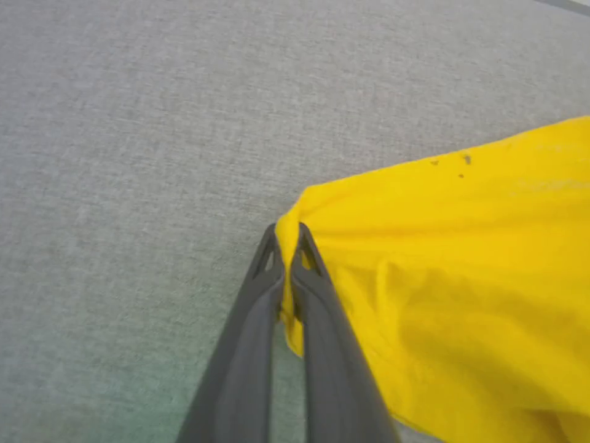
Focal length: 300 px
depth from camera for the spot at pixel (481, 327)
(Unit: inches) Format: JSON
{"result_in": 5}

camera to the spot at pixel (188, 39) distance pls
(Unit: inches) Format: JSON
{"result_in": 6}

distance camera the spot at pixel (212, 227)
(Unit: inches) Format: JSON
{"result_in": 5}

What's the z-distance of the spot at pixel (361, 277) from the camera? (Unit: inches) Format: JSON
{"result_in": 5}

Find the distance between the spot at pixel (175, 383) and the camera. (Unit: inches) Format: JSON
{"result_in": 4}

I'd like the distance from the camera to the spot at pixel (108, 382). (Unit: inches) Format: JSON
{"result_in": 4}

Is the camera more than 3 in away from the spot at pixel (308, 85)? Format: JSON
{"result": true}

